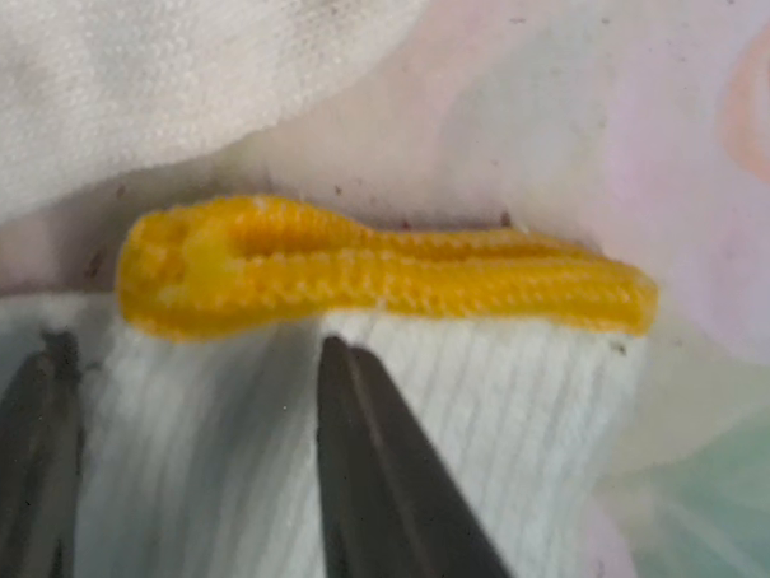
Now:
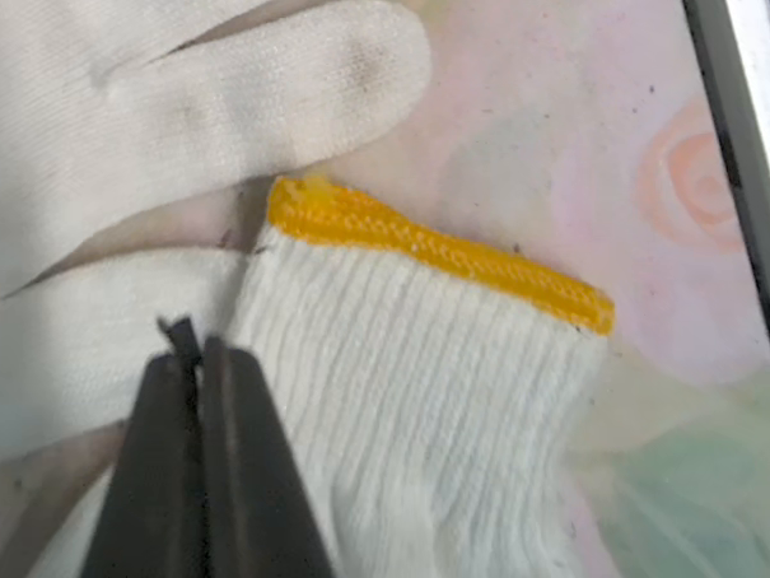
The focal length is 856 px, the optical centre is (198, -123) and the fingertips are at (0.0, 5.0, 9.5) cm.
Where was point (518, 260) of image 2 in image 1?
[537, 261]
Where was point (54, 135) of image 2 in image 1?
out of view
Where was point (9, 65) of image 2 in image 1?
out of view
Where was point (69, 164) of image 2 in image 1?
out of view
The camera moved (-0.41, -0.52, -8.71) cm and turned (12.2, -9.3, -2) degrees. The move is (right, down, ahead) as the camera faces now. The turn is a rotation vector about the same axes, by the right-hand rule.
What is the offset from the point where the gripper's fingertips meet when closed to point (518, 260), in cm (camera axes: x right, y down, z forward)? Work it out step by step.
Match in image 1: (537, 261)
Lens distortion: small
Corrected for the turn = (537, 261) rotated by (-12.2, 9.3, 2) degrees = (754, 576)
Shift in y = 576 − 260 = 316 px
Pixels from centre = 576 − (-123) = 699 px
Depth = (focal length × move down − pixels from centre × move ahead) / shift = (856 × (-0.52) − 699 × (-8.71)) / 316 = (-445.12 − (-6088.29)) / 316 = 5643.17 / 316 = 17.9 cm
Right of the camera ≈ 6.7 cm
Down from the camera ≈ 7.4 cm
Offset = (right, down, depth) − fingertips = (6.7, 7.4, 17.9) − (0.0, 5.0, 9.5) = (6.7, 2.4, 8.4) cm
Would closing now pinch that exact spot? no
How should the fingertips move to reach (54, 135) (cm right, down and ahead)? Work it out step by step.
Match in image 1: out of view, so can't triangulate
Depth ≈ 17.9 cm
Right of the camera ≈ -3.0 cm
Down from the camera ≈ 5.0 cm
Offset = (right, down, depth) − fingertips = (-3.0, 5.0, 17.9) − (0.0, 5.0, 9.5) = (-3.0, 0.0, 8.4) cm
Would closing now pinch that exact spot? no
